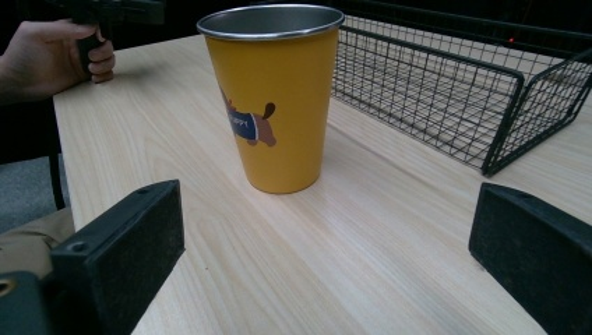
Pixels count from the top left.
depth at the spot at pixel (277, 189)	0.216 meters
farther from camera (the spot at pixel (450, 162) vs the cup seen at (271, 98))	the spot at pixel (450, 162)
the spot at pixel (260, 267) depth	0.172 meters
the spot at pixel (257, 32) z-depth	0.216 meters
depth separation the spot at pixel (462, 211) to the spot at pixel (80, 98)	0.175 meters
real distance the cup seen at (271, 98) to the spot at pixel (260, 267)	0.095 meters
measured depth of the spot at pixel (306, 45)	0.152 meters
